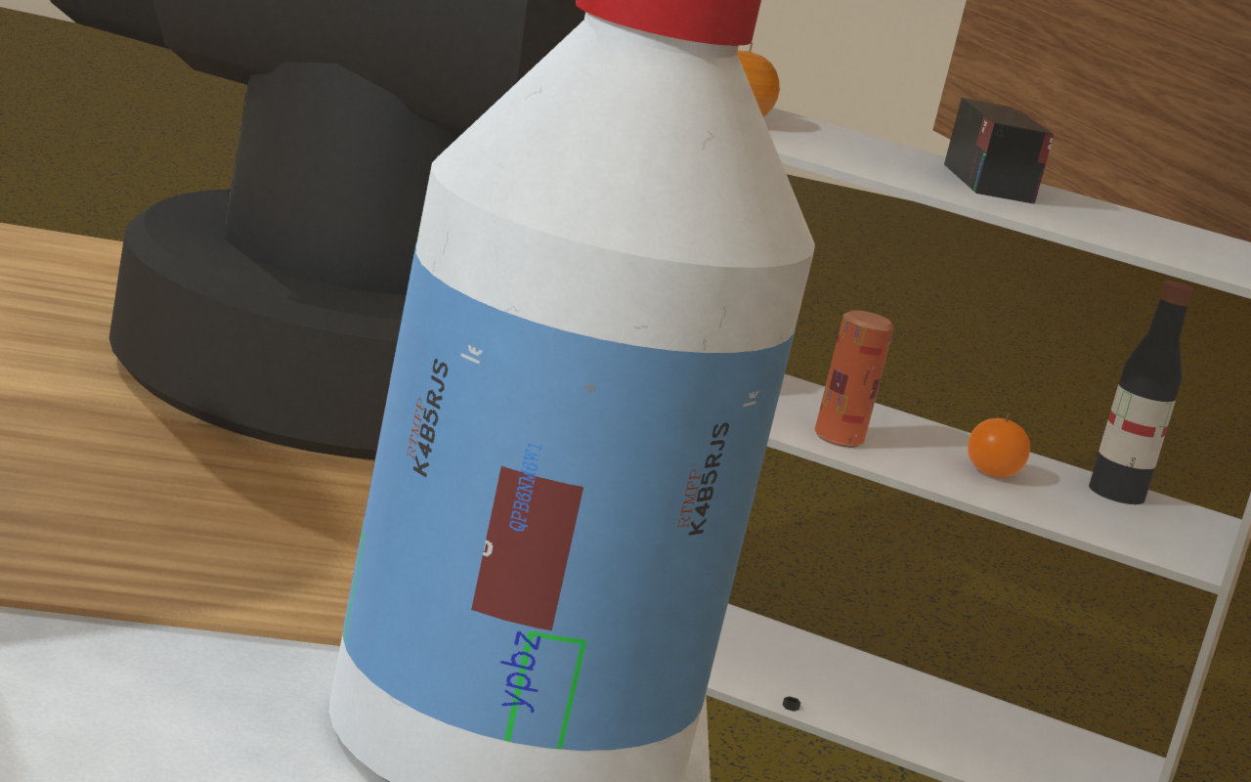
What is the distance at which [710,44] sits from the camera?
1.198 ft

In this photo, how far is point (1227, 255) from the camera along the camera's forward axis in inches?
87.37

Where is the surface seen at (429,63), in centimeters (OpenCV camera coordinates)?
(-4.4, -7.4, 50.7)

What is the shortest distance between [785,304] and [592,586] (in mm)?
56

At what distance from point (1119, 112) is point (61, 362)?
496.0 centimetres

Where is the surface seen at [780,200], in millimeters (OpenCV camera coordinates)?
(26, -31, 372)

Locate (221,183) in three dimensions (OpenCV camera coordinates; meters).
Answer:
(-0.706, -0.363, 3.939)

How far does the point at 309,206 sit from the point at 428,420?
0.170 metres

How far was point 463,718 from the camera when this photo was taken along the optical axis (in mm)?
379

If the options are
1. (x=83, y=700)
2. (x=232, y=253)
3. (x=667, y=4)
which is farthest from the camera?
(x=232, y=253)

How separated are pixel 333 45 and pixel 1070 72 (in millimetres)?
5134

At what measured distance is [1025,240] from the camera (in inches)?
193.49

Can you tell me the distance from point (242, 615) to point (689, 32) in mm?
152

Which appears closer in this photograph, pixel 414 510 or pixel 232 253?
pixel 414 510

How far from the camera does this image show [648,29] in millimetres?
360

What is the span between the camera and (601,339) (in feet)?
1.170

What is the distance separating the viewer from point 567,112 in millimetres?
362

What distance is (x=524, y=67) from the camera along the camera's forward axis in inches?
19.84

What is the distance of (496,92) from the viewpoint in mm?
507

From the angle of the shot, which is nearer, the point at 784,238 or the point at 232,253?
the point at 784,238

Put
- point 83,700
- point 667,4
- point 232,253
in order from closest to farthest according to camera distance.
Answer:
point 667,4
point 83,700
point 232,253

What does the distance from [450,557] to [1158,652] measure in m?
2.517
